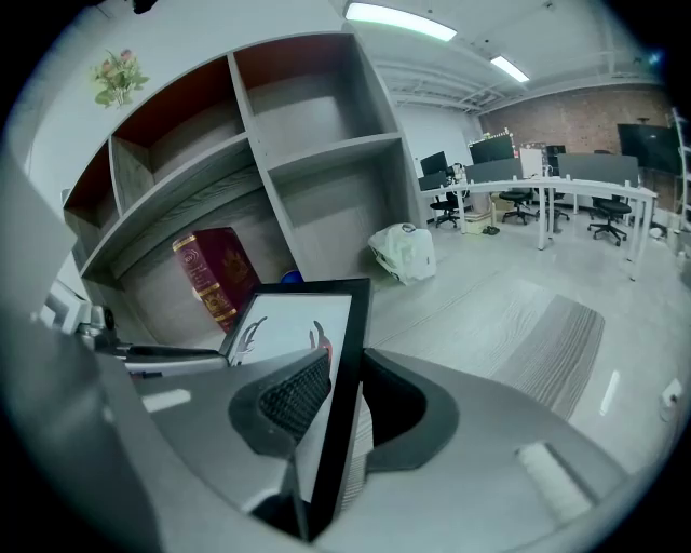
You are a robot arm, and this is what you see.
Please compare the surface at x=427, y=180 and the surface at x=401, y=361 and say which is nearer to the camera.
surface at x=401, y=361
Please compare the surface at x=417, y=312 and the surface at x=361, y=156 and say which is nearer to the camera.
surface at x=417, y=312
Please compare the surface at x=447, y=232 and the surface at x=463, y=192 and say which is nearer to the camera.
surface at x=463, y=192
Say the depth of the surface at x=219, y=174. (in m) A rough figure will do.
0.25
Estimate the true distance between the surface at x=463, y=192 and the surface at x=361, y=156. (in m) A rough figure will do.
2.70
